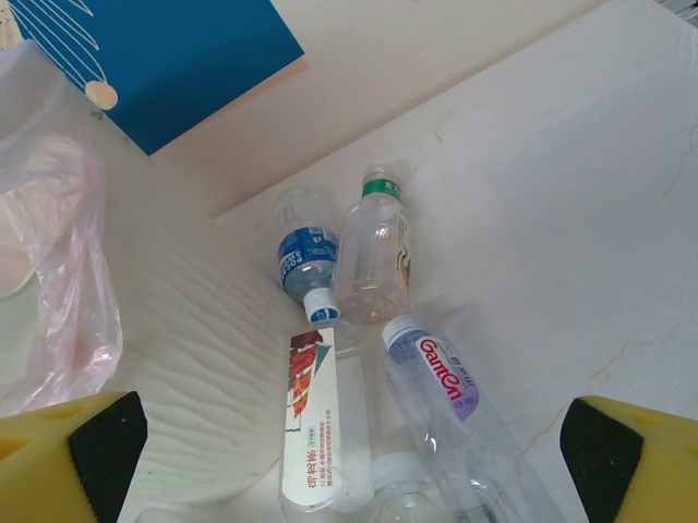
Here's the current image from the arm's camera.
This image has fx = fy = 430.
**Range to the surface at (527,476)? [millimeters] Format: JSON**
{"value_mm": 264}

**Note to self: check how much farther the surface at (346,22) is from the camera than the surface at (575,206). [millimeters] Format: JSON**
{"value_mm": 111}

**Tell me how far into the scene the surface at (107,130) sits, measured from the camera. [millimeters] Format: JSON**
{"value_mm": 260}

